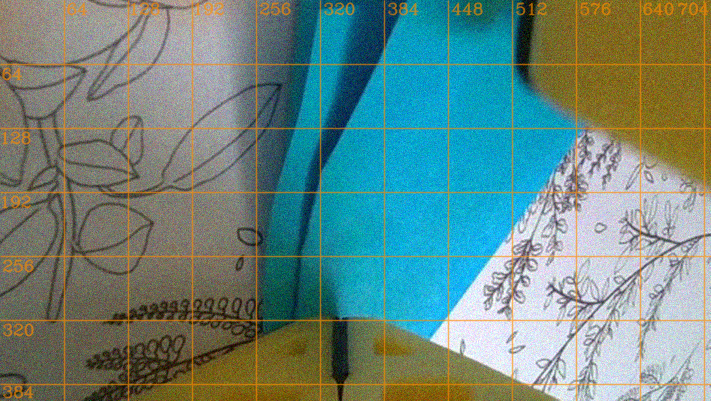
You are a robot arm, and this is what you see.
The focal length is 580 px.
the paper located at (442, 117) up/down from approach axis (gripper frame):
up by 1.2 inches
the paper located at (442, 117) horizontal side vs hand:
right
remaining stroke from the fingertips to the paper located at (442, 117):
0.8 inches
